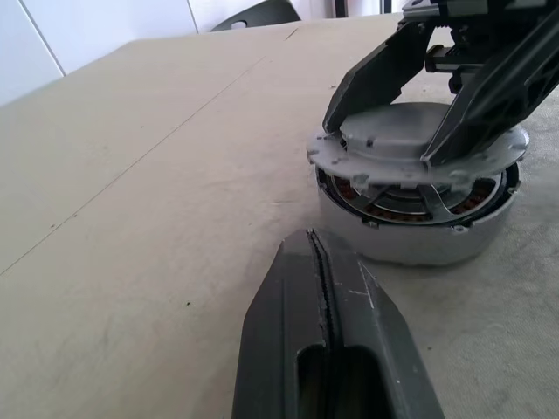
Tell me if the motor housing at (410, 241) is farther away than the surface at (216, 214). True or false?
False.
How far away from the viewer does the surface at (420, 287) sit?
5.7 inches.
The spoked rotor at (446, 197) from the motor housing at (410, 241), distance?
0.9 inches.
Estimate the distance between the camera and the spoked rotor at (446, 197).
5.5 inches.
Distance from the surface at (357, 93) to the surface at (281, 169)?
3.5 inches.
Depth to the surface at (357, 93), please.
6.5 inches.
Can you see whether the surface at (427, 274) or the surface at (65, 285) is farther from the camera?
The surface at (65, 285).
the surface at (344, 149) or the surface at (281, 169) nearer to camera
The surface at (344, 149).
